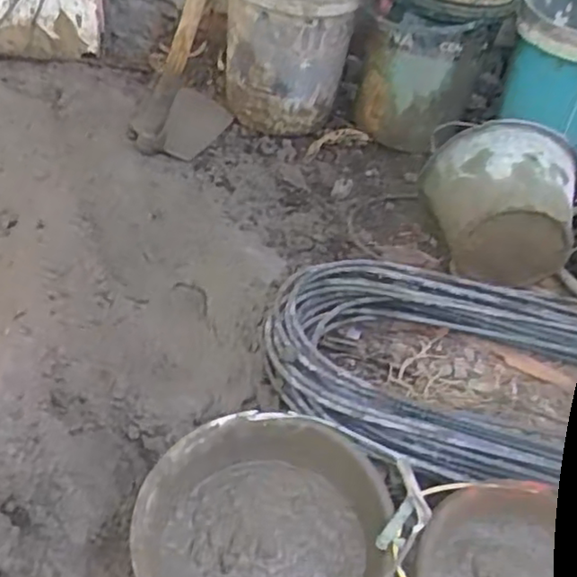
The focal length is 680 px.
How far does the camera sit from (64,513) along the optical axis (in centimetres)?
93.0

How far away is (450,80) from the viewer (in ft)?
5.00

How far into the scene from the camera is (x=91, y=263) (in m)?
1.13

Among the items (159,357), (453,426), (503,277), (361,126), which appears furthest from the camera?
(361,126)

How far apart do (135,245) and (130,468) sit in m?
0.50

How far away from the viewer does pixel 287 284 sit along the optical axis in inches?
47.17

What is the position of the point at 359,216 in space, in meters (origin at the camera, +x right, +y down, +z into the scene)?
(0.155, -0.157, 1.497)

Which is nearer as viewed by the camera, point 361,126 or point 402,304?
point 402,304

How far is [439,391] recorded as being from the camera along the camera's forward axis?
1170 millimetres

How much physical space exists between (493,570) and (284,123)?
1084mm

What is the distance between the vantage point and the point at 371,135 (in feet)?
5.31

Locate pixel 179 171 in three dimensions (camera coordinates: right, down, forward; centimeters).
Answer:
(-24.5, -26.1, 153.2)

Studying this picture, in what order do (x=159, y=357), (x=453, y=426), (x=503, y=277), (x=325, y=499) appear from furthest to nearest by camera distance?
(x=503, y=277) > (x=159, y=357) > (x=453, y=426) > (x=325, y=499)

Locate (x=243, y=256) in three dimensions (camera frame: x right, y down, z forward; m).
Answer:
(-0.089, -0.064, 1.364)

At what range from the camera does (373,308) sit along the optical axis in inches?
48.09

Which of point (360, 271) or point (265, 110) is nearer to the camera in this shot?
point (360, 271)

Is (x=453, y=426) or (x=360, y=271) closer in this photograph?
(x=453, y=426)

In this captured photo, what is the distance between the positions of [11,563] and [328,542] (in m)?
0.41

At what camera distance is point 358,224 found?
1430 mm

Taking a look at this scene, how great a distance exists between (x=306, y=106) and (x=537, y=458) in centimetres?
93.7

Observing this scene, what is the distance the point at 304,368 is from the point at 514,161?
553 mm

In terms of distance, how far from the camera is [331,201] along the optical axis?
4.906ft

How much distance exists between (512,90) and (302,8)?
0.48 metres
